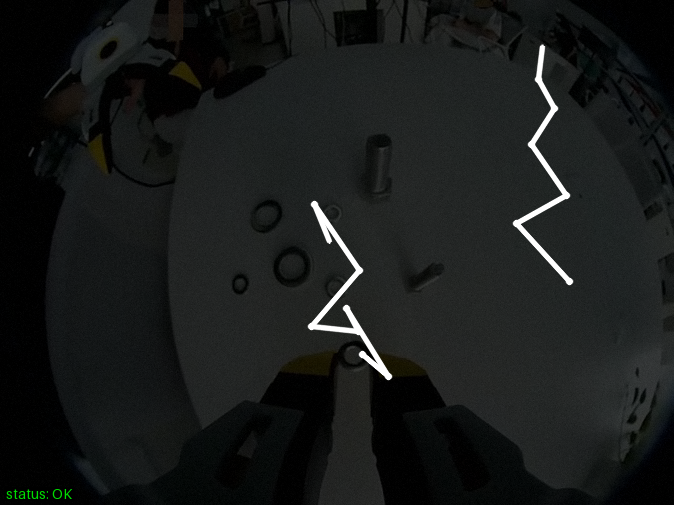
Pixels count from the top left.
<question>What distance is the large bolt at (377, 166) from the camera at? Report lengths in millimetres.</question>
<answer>162</answer>
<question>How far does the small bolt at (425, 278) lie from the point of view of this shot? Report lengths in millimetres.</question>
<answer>146</answer>
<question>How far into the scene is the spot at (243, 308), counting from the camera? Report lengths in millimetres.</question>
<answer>183</answer>
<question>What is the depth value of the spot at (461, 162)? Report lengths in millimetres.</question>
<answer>217</answer>
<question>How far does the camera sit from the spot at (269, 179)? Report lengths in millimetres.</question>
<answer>221</answer>
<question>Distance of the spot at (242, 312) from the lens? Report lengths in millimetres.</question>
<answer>181</answer>
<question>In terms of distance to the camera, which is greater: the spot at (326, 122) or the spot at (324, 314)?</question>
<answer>spot at (326, 122)</answer>
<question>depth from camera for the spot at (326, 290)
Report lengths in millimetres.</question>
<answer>184</answer>
